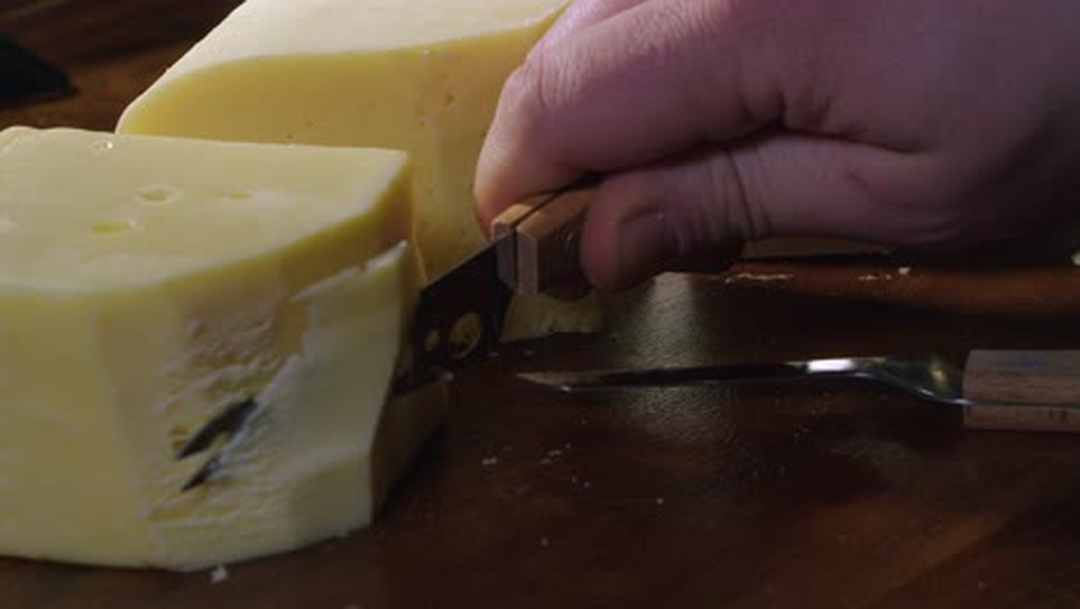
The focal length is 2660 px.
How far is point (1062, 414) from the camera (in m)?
0.562
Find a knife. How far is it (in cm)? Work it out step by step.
Pixel: (488, 301)
Edges: (183, 446), (875, 252)
Apparent size = √((875 − 183)² + (446 − 252)²) = 719 px
Physical size ≈ 15.5 cm
Depth = focal length × physical size / apparent size = 2660 × 15.5 / 719 = 57.3 cm
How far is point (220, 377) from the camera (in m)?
0.532
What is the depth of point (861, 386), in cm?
58.9
